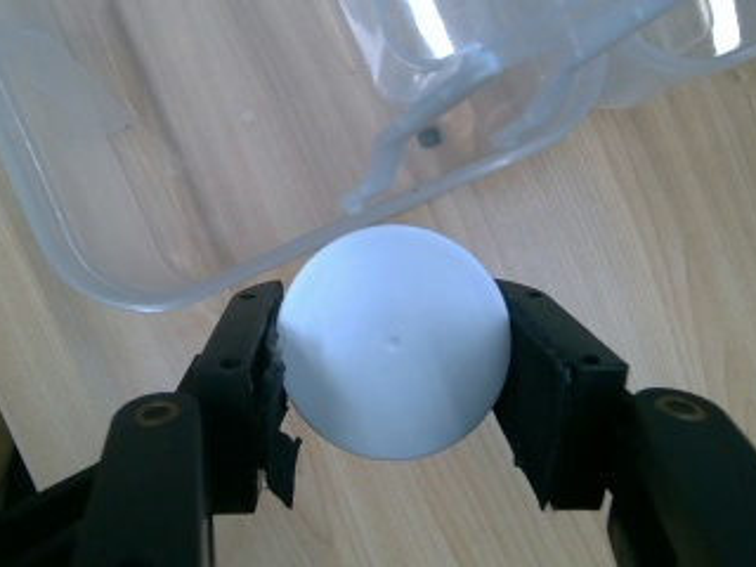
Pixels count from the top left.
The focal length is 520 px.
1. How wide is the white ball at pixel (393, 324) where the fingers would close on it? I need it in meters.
About 0.039m, judging by the image.
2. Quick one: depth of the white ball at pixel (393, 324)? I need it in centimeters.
Roughly 8.4cm from the viewpoint.
